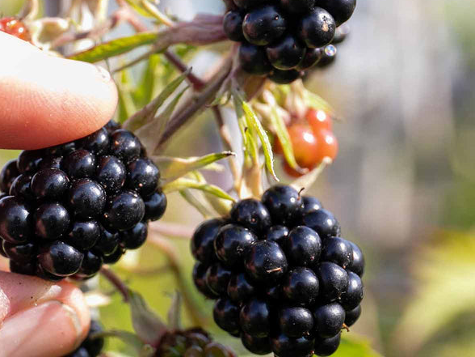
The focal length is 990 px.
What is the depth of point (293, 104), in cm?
15.5
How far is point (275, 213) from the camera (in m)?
0.138
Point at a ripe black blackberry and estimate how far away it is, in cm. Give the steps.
Position in the image: (279, 275)
Edges: (228, 217), (339, 342)
Size in the image = √((339 − 228)² + (342 − 217)²) = 167 px
Real size ≈ 2.3 cm
Distance from the camera = focal length × real size / size in the image = 990 × 2.3 / 167 = 13.6 cm
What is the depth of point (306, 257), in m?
0.132
